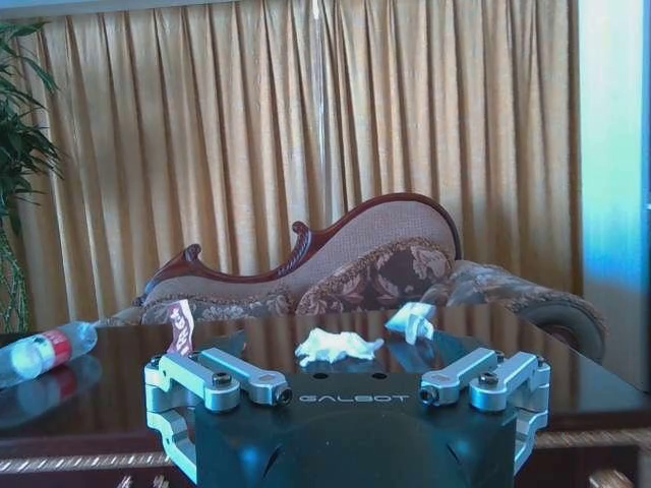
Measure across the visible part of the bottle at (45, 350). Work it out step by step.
Actual span ≈ 6.0 cm
Opposite edges: (39, 333), (52, 368)
Span in the image = √((52 - 39)² + (368 - 333)²) = 37 px
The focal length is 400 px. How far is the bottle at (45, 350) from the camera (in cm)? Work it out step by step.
Depth = focal length × actual span / span in the image = 400 × 6.0 / 37 = 64.9 cm
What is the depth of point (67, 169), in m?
2.584
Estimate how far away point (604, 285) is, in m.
2.005
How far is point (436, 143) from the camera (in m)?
2.560
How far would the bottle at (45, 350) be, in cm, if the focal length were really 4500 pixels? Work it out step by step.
Depth = focal length × actual span / span in the image = 4500 × 6.0 / 37 = 729.7 cm
